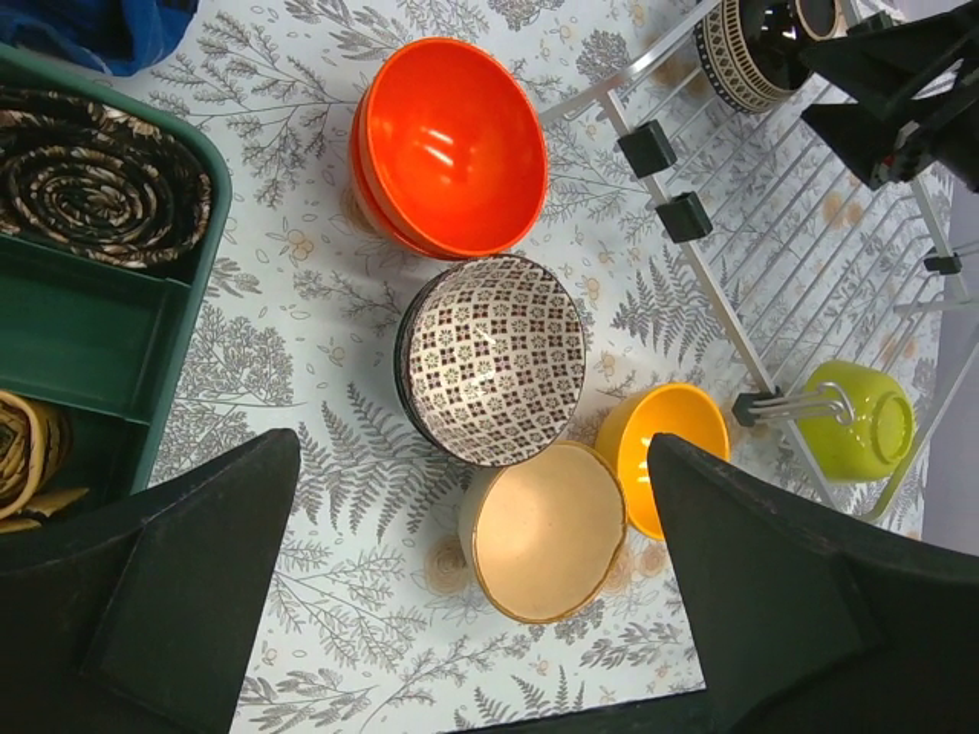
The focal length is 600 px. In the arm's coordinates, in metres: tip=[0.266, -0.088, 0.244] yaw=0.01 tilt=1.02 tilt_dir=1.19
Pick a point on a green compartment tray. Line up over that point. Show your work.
Green compartment tray: at (94, 332)
Going straight down, the gripper lands at: (269, 412)
Offset right in the image: about -0.087 m
Offset up in the image: about 0.041 m
Image right, in the arm's axes = (cos(yaw), sin(yaw)) = (cos(0.01), sin(0.01)) = (1.000, 0.010)
Image up, in the arm's axes = (-sin(yaw), cos(yaw)) = (-0.010, 1.000)
Move = offset right * image right + offset up * image up = -0.087 * (1.000, 0.010) + 0.041 * (-0.010, 1.000) = (-0.087, 0.040) m
Target = tip + move = (0.266, -0.088) + (-0.087, 0.040) = (0.179, -0.048) m
Distance to move = sqrt((-0.087)^2 + 0.040^2) = 0.096 m
Already lined up (within 0.02 m)? 0.096 >= 0.02, so no
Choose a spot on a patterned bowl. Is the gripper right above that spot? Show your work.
Patterned bowl: at (491, 340)
Going straight down, the gripper lands at: (269, 412)
Offset right in the image: about 0.127 m
Offset up in the image: about 0.045 m
Image right, in the arm's axes = (cos(yaw), sin(yaw)) = (cos(0.01), sin(0.01)) = (1.000, 0.010)
Image up, in the arm's axes = (-sin(yaw), cos(yaw)) = (-0.010, 1.000)
Move = offset right * image right + offset up * image up = 0.127 * (1.000, 0.010) + 0.045 * (-0.010, 1.000) = (0.127, 0.046) m
Target = tip + move = (0.266, -0.088) + (0.127, 0.046) = (0.393, -0.042) m
Distance to move = sqrt(0.127^2 + 0.046^2) = 0.135 m
Lined up (within 0.02 m)? 0.135 >= 0.02, so no
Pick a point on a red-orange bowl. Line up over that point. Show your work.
Red-orange bowl: at (453, 152)
Going straight down, the gripper lands at: (269, 412)
Offset right in the image: about 0.093 m
Offset up in the image: about 0.153 m
Image right, in the arm's axes = (cos(yaw), sin(yaw)) = (cos(0.01), sin(0.01)) = (1.000, 0.010)
Image up, in the arm's axes = (-sin(yaw), cos(yaw)) = (-0.010, 1.000)
Move = offset right * image right + offset up * image up = 0.093 * (1.000, 0.010) + 0.153 * (-0.010, 1.000) = (0.091, 0.154) m
Target = tip + move = (0.266, -0.088) + (0.091, 0.154) = (0.357, 0.066) m
Distance to move = sqrt(0.091^2 + 0.154^2) = 0.179 m
Already lined up (within 0.02 m)? 0.179 >= 0.02, so no
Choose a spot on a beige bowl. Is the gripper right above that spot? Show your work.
Beige bowl: at (542, 520)
Going straight down, the gripper lands at: (269, 412)
Offset right in the image: about 0.181 m
Offset up in the image: about -0.078 m
Image right, in the arm's axes = (cos(yaw), sin(yaw)) = (cos(0.01), sin(0.01)) = (1.000, 0.010)
Image up, in the arm's axes = (-sin(yaw), cos(yaw)) = (-0.010, 1.000)
Move = offset right * image right + offset up * image up = 0.181 * (1.000, 0.010) + (-0.078) * (-0.010, 1.000) = (0.182, -0.076) m
Target = tip + move = (0.266, -0.088) + (0.182, -0.076) = (0.448, -0.164) m
Distance to move = sqrt(0.182^2 + (-0.076)^2) = 0.197 m
Lined up (within 0.02 m)? 0.197 >= 0.02, so no
